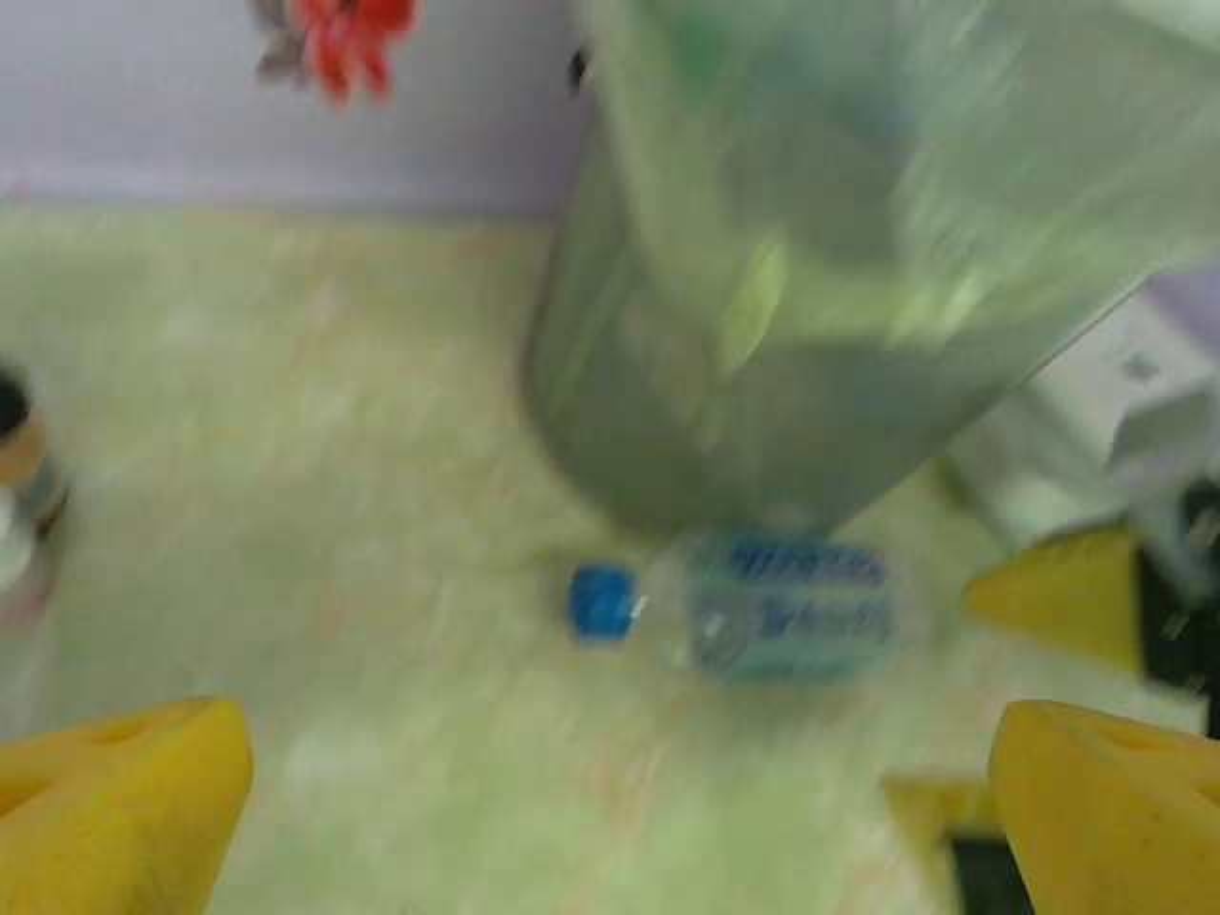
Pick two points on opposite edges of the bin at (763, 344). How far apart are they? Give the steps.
True size ≈ 24.1 cm
Opposite edges: (549, 266), (1173, 266)
Size in the image = 1173 − 549 = 624 px
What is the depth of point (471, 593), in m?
0.330
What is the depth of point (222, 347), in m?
0.363
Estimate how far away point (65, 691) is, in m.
0.256
